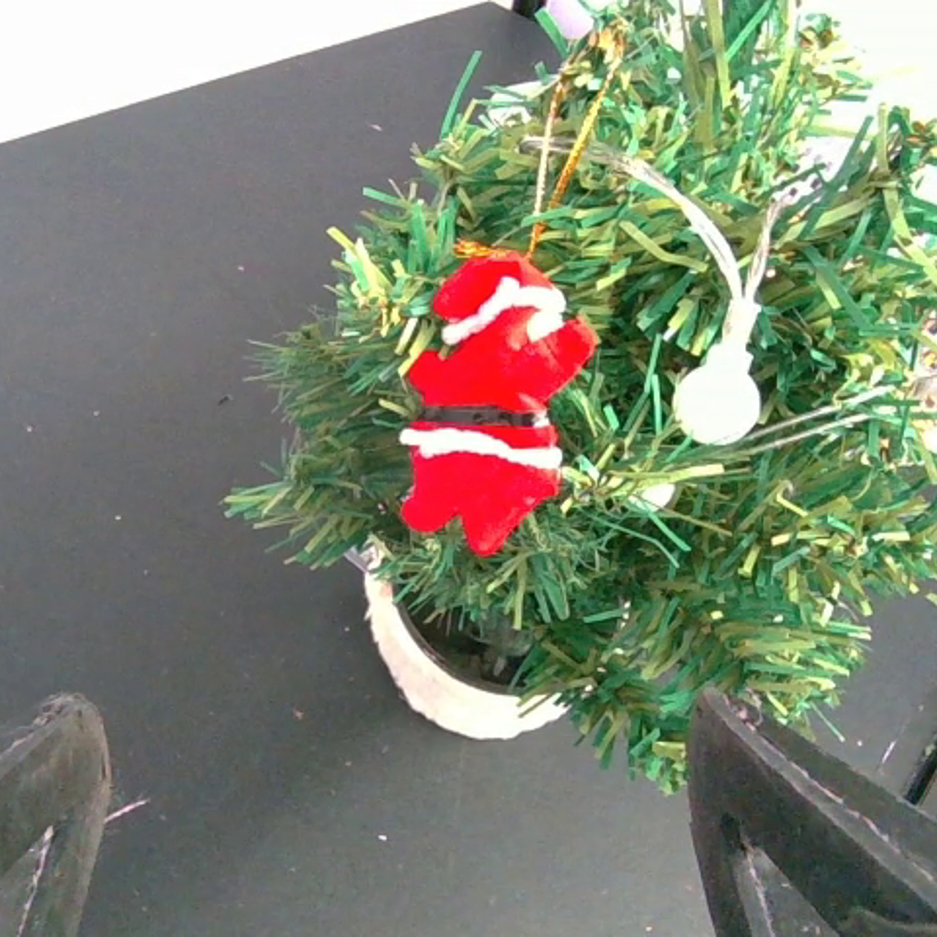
**Question:** You're trying to reach the white ball at (717, 405). Move left or right? Answer in JSON.
**Answer:** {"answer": "right"}

**Question:** Is the red Santa ornament within 2 inches of the gripper's line of approach? Answer in JSON.
**Answer:** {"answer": true}

**Question:** Per the end effector's camera, does it need to go up or down to point at the white ball at (717, 405)? Answer in JSON.
**Answer:** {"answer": "up"}

**Question:** depth from camera for the white ball at (717, 405)
Report lengths in inches. Roughly is fine. Answer in JSON.
**Answer:** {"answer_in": 5}

